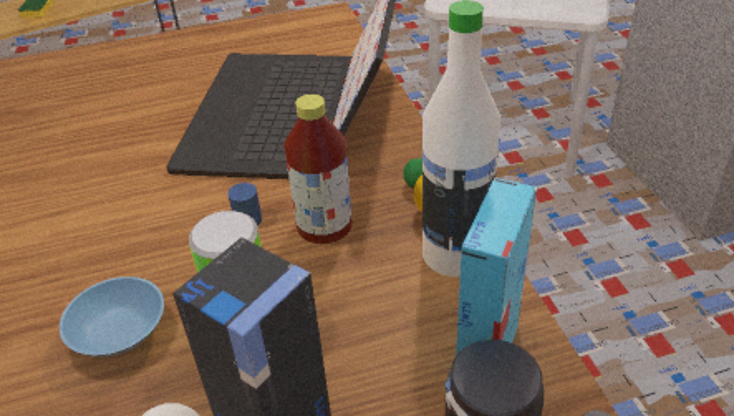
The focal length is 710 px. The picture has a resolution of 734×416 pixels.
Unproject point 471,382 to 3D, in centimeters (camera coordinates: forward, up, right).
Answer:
(54.7, -13.4, 8.1)

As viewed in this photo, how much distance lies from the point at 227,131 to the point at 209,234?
353 mm

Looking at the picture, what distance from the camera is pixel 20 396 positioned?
0.695 m

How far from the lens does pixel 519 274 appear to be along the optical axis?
2.079ft

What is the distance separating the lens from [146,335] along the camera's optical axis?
708 millimetres

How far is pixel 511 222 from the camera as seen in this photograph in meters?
0.572

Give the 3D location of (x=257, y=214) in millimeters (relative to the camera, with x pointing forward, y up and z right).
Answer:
(857, -8, -132)

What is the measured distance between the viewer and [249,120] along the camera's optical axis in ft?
3.341

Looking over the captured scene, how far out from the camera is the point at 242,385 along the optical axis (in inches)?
20.76

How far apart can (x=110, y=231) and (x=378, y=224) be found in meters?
0.328

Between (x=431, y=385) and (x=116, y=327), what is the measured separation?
1.098ft

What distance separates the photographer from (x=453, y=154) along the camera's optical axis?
0.677 meters

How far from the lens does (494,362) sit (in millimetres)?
560

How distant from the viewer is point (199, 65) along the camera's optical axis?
1172mm

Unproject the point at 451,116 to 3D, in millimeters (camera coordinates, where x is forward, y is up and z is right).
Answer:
(660, 85, 79)
